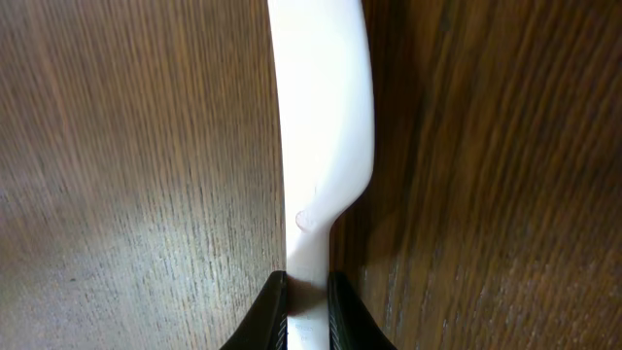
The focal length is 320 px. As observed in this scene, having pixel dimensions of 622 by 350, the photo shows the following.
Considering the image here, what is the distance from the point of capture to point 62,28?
91mm

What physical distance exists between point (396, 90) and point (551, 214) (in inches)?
2.15

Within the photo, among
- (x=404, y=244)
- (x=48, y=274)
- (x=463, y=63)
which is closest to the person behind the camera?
(x=463, y=63)

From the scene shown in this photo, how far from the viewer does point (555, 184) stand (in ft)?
0.269

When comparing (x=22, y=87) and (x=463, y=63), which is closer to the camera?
(x=463, y=63)

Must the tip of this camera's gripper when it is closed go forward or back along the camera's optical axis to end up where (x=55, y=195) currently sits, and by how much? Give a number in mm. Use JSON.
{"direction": "forward", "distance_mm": 20}

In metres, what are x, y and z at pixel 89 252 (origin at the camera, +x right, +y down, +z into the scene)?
(-0.087, 0.030, 0.122)

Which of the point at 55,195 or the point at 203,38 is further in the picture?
the point at 55,195

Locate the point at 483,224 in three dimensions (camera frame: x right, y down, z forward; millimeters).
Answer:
(49, 14, 90)

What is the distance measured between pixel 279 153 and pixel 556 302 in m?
0.095

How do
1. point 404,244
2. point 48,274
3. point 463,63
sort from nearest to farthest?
point 463,63, point 404,244, point 48,274

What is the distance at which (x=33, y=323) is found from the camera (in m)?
0.147

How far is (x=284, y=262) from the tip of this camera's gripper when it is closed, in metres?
0.015

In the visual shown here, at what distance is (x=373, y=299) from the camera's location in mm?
106

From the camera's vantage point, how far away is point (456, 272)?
0.318 ft

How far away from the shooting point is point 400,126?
0.084 metres

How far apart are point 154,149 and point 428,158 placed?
83 millimetres

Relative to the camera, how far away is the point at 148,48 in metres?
0.088

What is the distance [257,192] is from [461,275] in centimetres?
6.8

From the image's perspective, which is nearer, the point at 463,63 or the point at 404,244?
the point at 463,63

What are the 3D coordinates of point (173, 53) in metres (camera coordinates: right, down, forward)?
(-0.039, -0.034, 0.088)

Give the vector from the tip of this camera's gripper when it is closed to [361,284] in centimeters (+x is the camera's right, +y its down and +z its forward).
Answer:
(1.7, 0.2, 0.9)

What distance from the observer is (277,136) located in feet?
0.299

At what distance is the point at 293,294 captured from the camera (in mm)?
95

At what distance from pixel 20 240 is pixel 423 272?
0.156 meters

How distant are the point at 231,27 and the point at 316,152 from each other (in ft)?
0.129

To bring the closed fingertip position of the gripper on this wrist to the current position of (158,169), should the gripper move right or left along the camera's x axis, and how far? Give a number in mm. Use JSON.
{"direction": "left", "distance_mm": 49}
